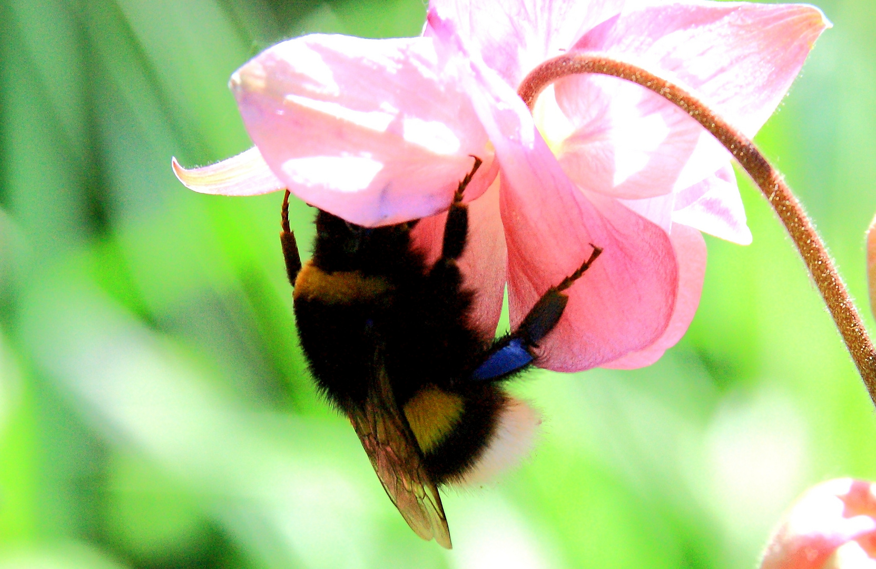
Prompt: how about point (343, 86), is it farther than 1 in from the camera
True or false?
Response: true

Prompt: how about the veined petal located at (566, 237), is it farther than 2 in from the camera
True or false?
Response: true

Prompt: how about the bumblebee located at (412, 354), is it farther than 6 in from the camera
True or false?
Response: false

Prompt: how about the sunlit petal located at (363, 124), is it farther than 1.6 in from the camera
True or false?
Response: true

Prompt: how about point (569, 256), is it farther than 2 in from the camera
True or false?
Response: true

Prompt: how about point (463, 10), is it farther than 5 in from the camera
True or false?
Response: false

